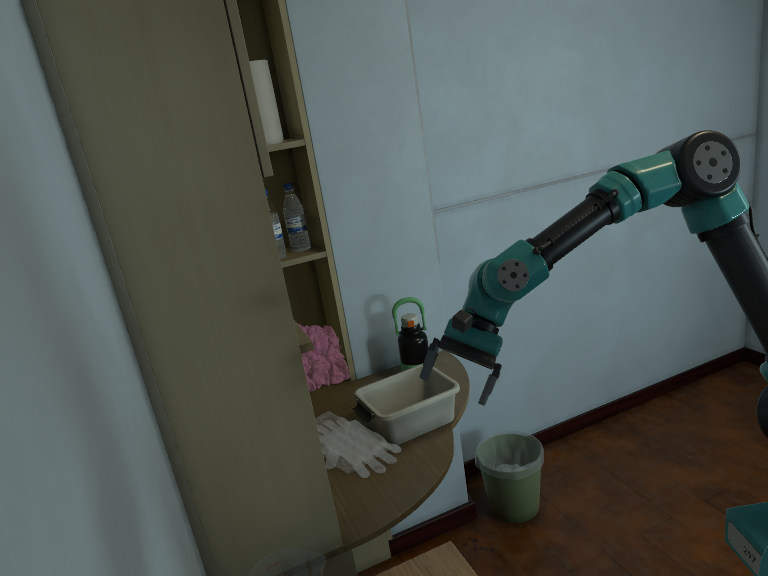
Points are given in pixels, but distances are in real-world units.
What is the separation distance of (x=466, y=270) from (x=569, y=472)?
996 millimetres

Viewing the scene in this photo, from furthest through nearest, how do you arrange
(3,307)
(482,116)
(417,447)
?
(482,116), (417,447), (3,307)

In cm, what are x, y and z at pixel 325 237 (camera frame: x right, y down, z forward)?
(-18.1, -15.6, 174.8)

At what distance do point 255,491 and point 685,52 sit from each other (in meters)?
2.452

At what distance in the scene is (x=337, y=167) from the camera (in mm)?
1712

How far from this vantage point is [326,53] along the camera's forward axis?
162.0 cm

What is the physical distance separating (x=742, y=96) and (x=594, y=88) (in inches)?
34.09

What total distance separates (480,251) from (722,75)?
4.608 feet

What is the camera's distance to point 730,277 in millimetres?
951

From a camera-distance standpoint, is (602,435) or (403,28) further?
(602,435)

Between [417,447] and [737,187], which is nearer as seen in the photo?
[737,187]

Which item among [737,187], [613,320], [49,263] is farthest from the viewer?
[613,320]

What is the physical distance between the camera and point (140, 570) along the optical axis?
0.520 m

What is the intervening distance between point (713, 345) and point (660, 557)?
1399mm

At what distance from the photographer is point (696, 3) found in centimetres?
236.8

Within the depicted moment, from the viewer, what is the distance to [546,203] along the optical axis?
7.603ft

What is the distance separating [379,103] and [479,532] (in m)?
1.618

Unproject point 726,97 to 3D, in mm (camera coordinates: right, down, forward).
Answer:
(1548, -861, 2561)

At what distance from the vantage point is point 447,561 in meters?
1.056

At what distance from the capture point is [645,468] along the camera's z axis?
237.9cm

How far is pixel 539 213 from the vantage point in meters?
2.316

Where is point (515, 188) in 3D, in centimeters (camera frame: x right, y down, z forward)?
(52.0, -39.4, 224.2)

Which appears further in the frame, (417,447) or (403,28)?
(403,28)
